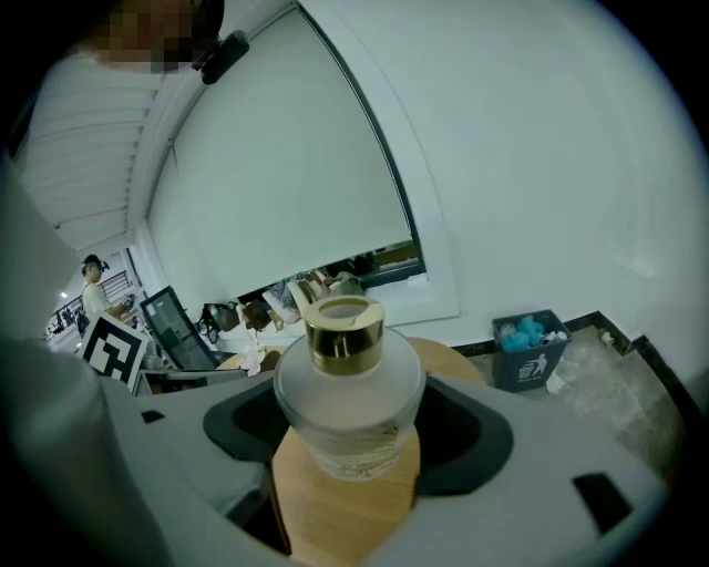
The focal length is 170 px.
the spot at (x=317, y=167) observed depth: 76 cm.
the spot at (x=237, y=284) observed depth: 130 cm.
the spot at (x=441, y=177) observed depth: 47 cm.
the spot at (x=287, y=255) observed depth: 103 cm.
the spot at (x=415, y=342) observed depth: 40 cm.
